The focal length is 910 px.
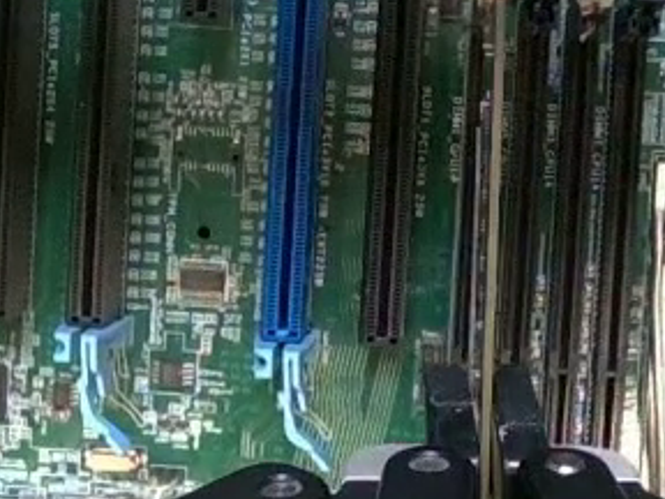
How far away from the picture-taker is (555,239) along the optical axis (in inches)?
7.42

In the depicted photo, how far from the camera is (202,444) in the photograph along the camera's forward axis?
0.205 meters

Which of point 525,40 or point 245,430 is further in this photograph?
point 245,430

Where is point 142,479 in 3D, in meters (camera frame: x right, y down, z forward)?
(-0.041, 0.049, 0.208)

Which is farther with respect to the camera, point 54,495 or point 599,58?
point 54,495

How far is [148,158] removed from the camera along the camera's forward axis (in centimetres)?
19.8

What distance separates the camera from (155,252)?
7.89 inches

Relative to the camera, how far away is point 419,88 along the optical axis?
188mm

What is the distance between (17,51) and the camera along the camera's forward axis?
0.189 metres

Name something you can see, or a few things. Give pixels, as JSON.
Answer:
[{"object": "ram", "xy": [490, 174]}]

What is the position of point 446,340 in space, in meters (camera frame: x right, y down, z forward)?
(0.025, 0.019, 0.197)

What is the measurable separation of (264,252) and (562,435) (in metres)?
0.073

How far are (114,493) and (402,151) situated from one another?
97 millimetres

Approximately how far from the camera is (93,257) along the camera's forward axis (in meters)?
0.194

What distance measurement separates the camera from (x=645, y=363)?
0.629 feet

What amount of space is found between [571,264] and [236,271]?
0.233ft

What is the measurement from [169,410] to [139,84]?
7.1 cm
